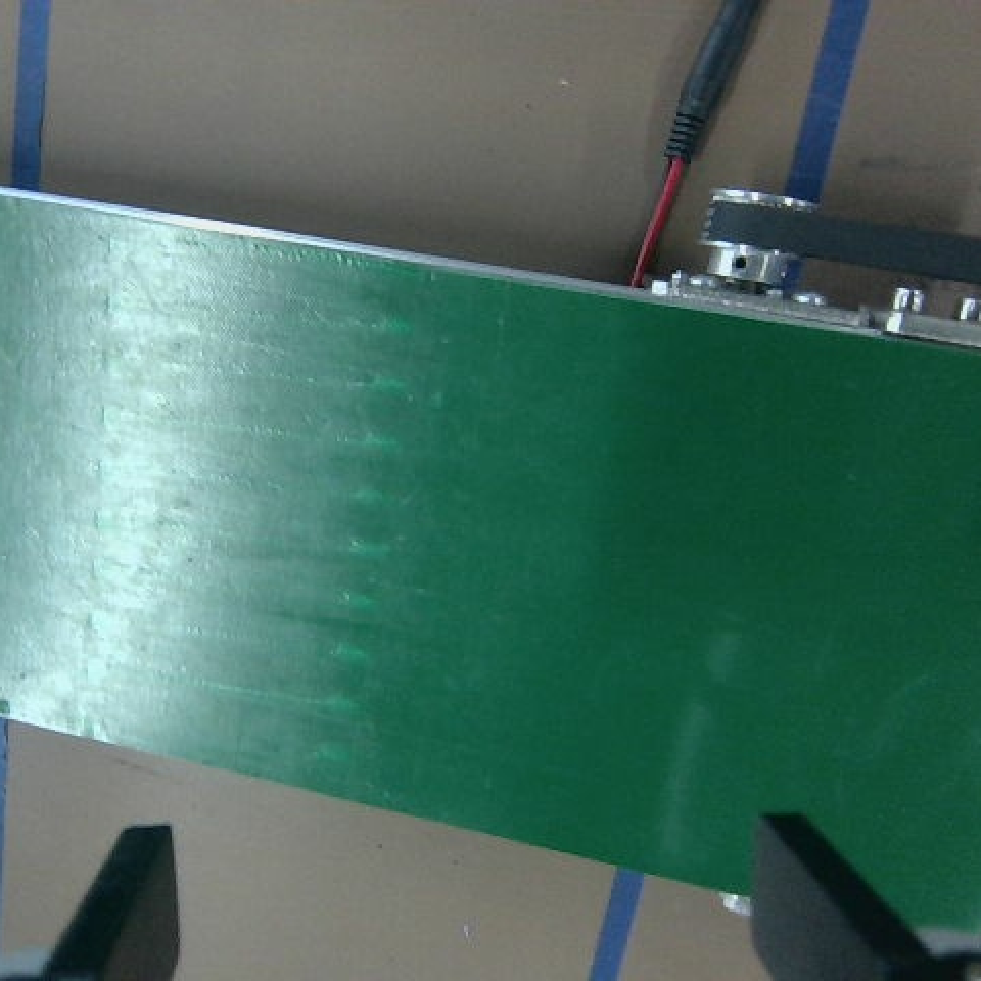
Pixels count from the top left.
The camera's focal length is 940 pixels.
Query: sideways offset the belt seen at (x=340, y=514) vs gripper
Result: Left: 2.5 cm.
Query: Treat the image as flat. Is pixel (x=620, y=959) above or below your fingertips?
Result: Below.
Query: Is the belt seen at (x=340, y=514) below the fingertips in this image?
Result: No.
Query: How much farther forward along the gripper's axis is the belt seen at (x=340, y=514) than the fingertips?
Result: 9.5 cm.
